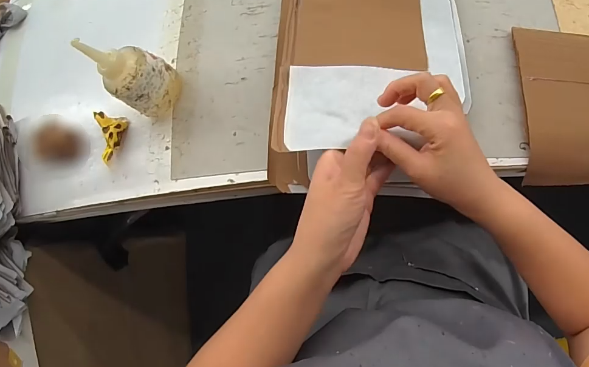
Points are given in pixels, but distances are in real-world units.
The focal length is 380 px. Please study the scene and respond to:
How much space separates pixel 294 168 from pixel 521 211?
0.222m

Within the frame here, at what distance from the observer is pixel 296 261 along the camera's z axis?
277mm

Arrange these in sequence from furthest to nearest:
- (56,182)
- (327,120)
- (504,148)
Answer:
(56,182) > (504,148) > (327,120)

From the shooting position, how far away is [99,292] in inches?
27.53

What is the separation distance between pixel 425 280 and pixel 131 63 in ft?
1.272

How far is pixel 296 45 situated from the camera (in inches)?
14.75

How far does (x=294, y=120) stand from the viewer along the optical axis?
1.092 ft

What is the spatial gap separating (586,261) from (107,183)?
0.544m

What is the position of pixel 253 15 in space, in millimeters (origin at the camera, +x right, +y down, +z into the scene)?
(-59, -211, 438)

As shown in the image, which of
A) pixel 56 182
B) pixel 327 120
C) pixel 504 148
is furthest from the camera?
pixel 56 182

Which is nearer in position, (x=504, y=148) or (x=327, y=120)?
(x=327, y=120)

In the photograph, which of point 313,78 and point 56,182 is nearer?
point 313,78

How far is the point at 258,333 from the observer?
28.2 centimetres

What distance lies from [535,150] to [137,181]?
46.8 cm

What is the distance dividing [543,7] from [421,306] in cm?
40.7

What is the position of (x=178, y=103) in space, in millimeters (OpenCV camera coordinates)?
(-147, -100, 447)

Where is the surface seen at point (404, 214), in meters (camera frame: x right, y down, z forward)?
(0.146, 0.040, 0.485)

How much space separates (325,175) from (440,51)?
19.9 centimetres

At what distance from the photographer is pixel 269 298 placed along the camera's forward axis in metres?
0.283

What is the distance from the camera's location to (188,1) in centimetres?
45.6

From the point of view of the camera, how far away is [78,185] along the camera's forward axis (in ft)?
1.514

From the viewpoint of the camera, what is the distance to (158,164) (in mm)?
441
